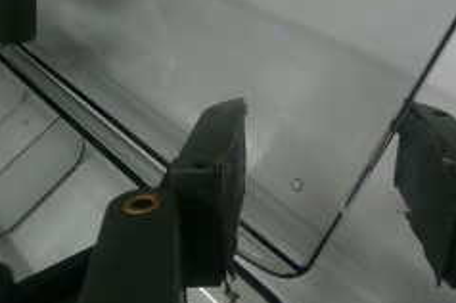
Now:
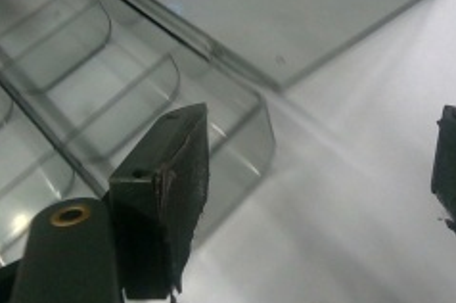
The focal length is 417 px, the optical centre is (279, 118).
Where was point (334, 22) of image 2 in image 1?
[363, 109]
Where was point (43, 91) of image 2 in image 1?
[6, 232]
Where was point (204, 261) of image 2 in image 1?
out of view
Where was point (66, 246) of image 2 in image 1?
on the gripper
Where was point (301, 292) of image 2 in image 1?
out of view
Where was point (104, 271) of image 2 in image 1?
on the gripper
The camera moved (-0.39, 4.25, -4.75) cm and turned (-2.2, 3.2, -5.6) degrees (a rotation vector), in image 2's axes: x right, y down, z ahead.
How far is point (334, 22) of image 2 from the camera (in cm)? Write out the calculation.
Match in image 1: (363, 109)
Lens distortion: small
With the camera's turn undone = (363, 109) rotated by (2.2, -3.2, 5.6) degrees = (340, 100)
Parallax in y = 100 - 22 = 78 px
Pixels from centre = 100 - 118 = -18 px
Depth = (focal length * move down - pixels from centre * move ahead) / parallax = (417 * 4.25 - (-18) * (-4.75)) / 78 = (1772.25 - 85.5) / 78 = 1686.75 / 78 = 21.6 cm
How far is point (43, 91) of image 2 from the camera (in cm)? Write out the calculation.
Match in image 1: (6, 232)
Lens distortion: small
With the camera's turn undone = (6, 232) rotated by (2.2, -3.2, 5.6) degrees = (-35, 190)
Parallax in y = 190 - 91 = 99 px
Pixels from centre = 190 - 118 = 72 px
Depth = (focal length * move down - pixels from centre * move ahead) / parallax = (417 * 4.25 - 72 * (-4.75)) / 99 = (1772.25 - (-342)) / 99 = 2114.25 / 99 = 21.4 cm
